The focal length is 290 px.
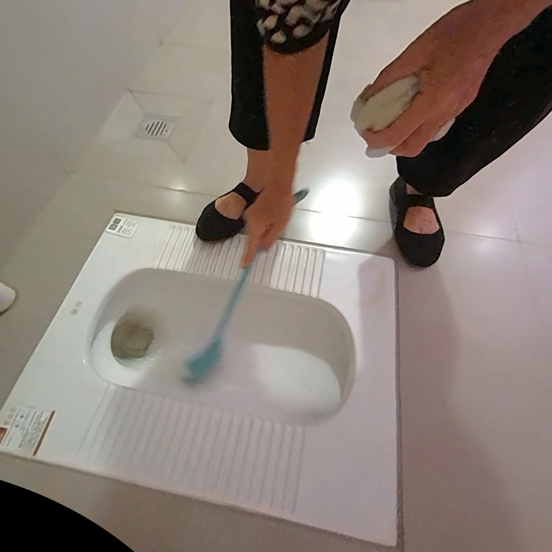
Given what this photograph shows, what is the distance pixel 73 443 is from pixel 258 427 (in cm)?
27.0

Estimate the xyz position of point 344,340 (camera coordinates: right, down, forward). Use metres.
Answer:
(0.135, 0.130, 0.576)

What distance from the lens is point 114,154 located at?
0.763 metres

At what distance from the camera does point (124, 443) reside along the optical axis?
0.407 metres

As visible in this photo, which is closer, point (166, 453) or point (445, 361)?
point (166, 453)

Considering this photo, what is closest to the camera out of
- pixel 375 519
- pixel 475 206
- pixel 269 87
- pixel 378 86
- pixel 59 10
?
pixel 378 86

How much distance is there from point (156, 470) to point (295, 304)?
391 mm

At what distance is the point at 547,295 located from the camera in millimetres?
846

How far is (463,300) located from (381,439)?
75.5 centimetres

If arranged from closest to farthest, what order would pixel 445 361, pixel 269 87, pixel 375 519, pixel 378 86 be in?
pixel 378 86 → pixel 269 87 → pixel 375 519 → pixel 445 361

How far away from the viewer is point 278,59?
318 mm

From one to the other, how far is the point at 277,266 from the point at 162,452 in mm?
355

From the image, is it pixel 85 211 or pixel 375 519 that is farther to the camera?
pixel 85 211

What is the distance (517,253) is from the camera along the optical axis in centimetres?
95.9

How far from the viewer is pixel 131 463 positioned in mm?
394

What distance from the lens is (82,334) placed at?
485 millimetres

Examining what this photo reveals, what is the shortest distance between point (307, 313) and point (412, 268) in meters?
0.226

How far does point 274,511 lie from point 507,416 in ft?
2.138

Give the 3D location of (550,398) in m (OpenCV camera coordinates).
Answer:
(0.630, 0.282, 0.683)

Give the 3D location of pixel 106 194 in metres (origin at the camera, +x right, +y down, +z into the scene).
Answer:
(-0.456, -0.218, 0.759)

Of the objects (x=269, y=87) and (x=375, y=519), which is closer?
(x=269, y=87)

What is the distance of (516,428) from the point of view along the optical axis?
0.678 metres

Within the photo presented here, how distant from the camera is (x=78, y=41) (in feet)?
2.325
